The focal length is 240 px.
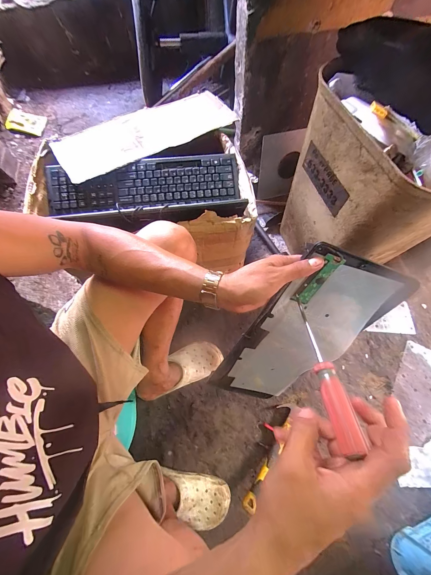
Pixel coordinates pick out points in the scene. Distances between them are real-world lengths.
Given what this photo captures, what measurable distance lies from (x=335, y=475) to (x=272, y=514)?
0.193 ft

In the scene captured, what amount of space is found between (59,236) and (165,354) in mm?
373

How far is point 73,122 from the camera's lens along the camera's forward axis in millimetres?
1084

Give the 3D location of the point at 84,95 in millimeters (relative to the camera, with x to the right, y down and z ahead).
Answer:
(-633, -926, 1106)

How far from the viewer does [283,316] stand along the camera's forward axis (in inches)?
14.97

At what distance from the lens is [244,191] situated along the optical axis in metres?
0.578

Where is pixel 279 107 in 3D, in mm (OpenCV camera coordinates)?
(189, -539, 706)

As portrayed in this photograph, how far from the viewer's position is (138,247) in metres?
0.354

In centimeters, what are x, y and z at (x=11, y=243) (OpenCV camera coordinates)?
(-21.8, -4.7, 24.4)

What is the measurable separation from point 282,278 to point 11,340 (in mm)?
328

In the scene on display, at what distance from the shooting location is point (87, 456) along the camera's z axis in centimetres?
32.8

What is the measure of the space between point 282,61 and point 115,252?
2.161 ft

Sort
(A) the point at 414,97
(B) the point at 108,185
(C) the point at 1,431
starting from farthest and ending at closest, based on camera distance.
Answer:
(B) the point at 108,185 → (A) the point at 414,97 → (C) the point at 1,431

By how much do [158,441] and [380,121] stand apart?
0.879 meters

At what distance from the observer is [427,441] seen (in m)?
0.679

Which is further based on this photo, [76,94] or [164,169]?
[76,94]

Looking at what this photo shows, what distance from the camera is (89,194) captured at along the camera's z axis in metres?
0.537

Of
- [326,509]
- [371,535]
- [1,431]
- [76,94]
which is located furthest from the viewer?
[76,94]

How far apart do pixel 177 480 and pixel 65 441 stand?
397mm

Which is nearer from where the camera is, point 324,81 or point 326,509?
point 326,509

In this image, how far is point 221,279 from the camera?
32.6cm

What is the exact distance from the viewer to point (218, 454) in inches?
26.02
